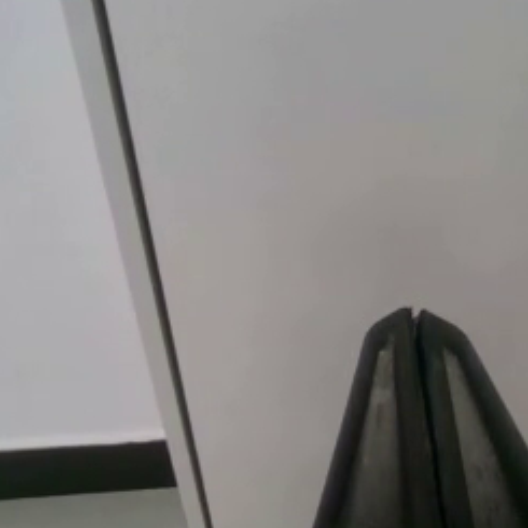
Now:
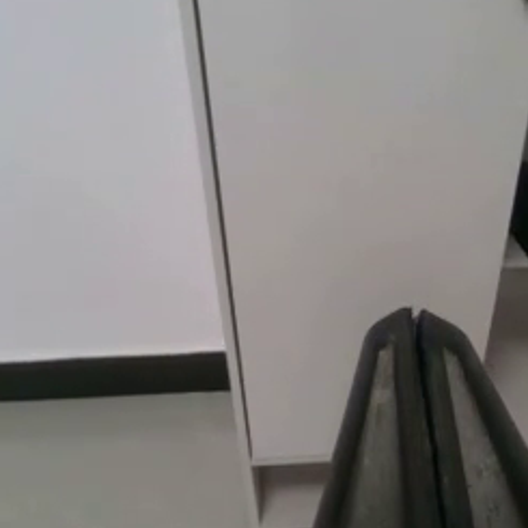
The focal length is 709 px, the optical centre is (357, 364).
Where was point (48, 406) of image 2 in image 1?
out of view
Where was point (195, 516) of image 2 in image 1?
out of view
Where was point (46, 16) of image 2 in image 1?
out of view
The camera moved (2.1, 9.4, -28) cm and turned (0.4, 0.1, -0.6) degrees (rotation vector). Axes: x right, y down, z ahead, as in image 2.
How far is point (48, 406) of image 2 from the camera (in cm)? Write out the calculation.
Match in image 1: out of view, so can't triangulate
Depth ≈ 99.0 cm
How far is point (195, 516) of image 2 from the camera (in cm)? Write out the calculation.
Match in image 1: out of view, so can't triangulate
Depth ≈ 87.3 cm
